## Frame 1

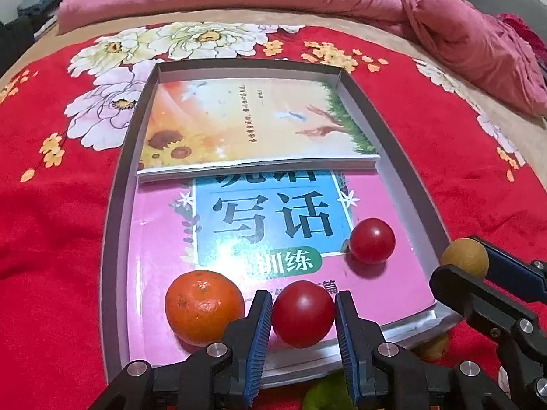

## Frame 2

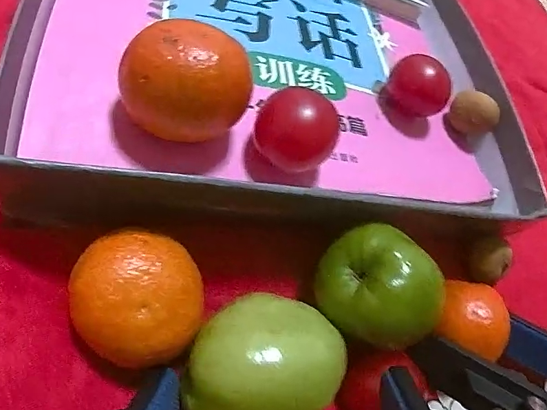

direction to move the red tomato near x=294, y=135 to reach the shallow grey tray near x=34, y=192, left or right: left
